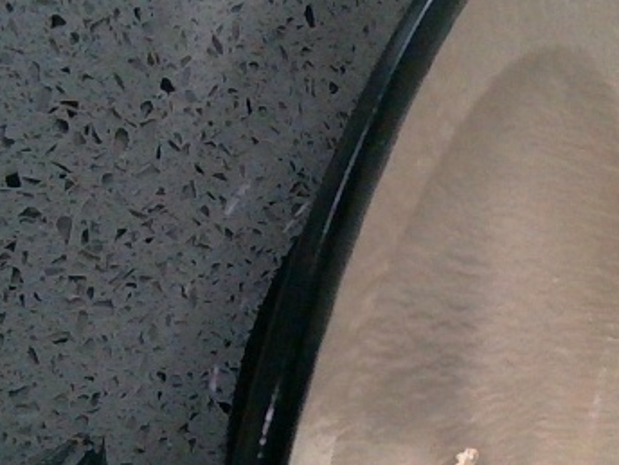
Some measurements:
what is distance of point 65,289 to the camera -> 0.102 m
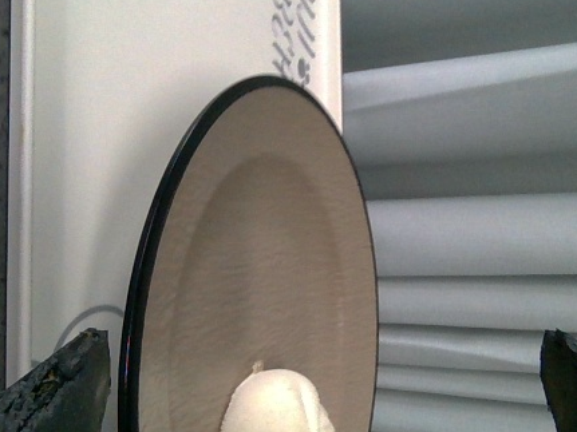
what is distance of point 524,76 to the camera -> 0.374 m
